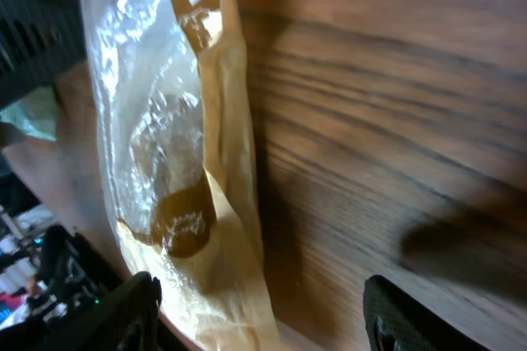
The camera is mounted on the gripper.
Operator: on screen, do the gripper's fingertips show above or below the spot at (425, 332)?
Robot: Above
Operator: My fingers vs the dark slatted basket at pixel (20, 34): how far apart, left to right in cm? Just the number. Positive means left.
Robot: +9.7
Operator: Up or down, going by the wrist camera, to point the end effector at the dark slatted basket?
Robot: up
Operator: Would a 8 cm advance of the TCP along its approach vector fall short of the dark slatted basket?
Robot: No
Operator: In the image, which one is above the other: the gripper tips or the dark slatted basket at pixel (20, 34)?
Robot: The dark slatted basket at pixel (20, 34)
